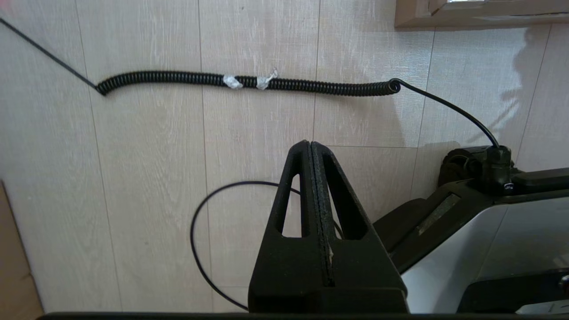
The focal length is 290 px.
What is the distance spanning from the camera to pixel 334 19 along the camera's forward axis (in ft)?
1.63

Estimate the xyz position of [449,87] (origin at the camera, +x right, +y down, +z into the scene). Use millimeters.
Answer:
(307, -141, 530)

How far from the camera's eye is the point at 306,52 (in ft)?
1.69

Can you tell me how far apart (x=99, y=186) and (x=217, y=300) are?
0.36m

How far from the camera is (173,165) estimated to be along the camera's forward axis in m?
0.57

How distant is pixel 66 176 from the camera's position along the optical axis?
57.6 centimetres

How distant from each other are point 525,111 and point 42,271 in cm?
105.9

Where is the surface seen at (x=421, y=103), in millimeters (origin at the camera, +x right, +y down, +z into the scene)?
(259, -114, 538)

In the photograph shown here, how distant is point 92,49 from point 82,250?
0.42 meters

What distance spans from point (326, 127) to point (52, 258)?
0.66m

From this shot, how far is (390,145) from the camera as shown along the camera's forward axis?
56.1 cm

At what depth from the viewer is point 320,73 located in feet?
1.72

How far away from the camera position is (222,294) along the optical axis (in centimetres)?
65.8

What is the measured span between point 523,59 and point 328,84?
14.08 inches

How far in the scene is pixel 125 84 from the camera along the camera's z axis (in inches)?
20.28

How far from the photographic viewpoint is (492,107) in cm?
54.1

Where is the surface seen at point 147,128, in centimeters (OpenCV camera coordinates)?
(-25.8, -6.8, 54.9)

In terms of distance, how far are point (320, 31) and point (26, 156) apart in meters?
0.61
